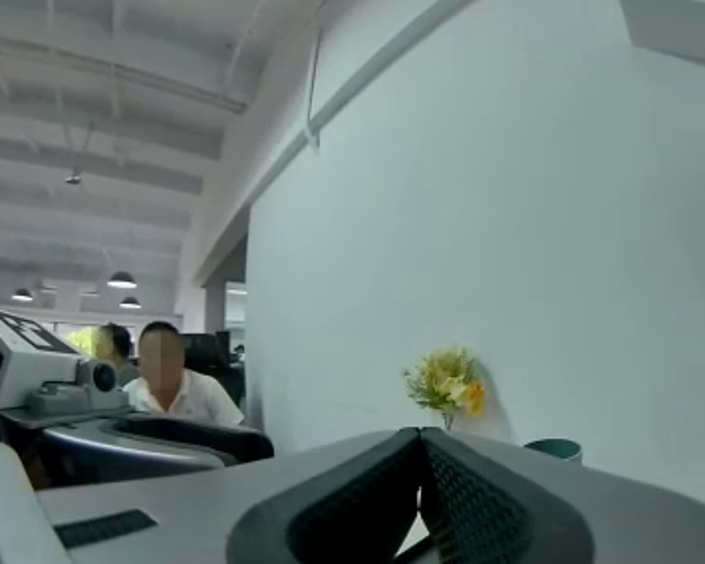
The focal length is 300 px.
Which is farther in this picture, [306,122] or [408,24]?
[306,122]

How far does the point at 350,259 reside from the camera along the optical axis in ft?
3.406

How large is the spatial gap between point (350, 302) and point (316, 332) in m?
0.259

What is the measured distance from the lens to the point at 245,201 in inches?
84.25

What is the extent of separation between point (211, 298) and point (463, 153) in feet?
16.089

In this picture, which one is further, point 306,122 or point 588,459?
point 306,122

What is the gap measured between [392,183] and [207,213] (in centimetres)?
332.8

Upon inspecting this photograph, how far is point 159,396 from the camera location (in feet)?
3.682

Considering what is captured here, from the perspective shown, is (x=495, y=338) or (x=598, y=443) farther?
(x=495, y=338)

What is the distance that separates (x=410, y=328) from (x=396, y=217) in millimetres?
325

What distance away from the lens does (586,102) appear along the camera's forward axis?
16.42 inches

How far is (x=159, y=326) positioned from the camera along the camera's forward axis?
1145mm

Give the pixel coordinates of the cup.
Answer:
[553, 451]

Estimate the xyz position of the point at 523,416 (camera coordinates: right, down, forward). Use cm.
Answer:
(32.5, 27.2, 49.9)

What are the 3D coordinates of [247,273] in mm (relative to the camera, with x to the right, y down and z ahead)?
(-720, -59, 2072)

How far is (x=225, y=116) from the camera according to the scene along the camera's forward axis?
3.124 meters

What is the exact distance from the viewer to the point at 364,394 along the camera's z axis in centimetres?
92.0

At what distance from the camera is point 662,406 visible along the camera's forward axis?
0.293 metres
